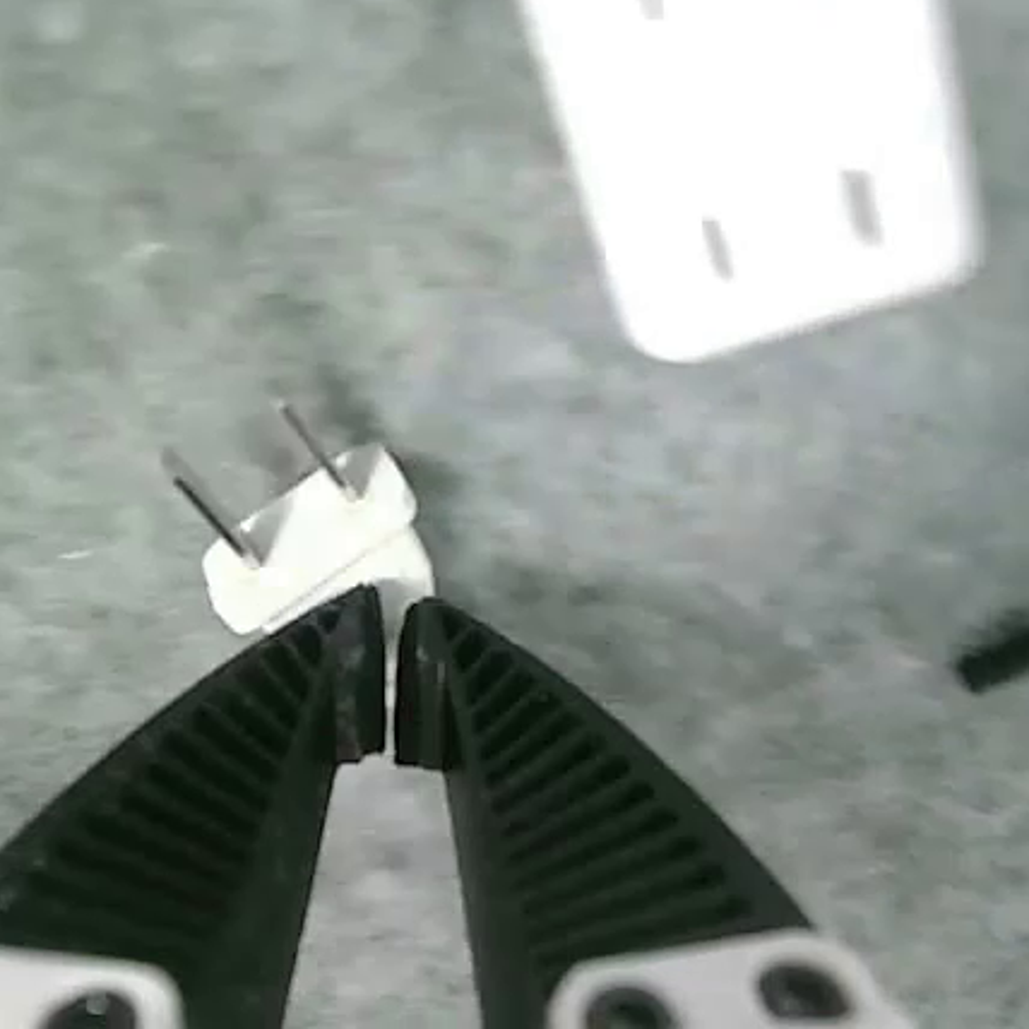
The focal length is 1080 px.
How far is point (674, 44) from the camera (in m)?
0.10
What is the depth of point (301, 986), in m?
0.17
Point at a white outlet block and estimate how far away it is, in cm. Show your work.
Location: (736, 30)
Edge pixels: (560, 126), (942, 21)
Size in the image = √((942 − 560)² + (126 − 21)²) = 396 px
Real size ≈ 3.7 cm
Distance from the camera = focal length × real size ÷ size in the image = 1080 × 3.7 ÷ 396 = 10.1 cm
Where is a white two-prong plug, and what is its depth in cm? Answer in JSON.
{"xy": [337, 534], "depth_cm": 12.3}
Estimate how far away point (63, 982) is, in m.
0.07
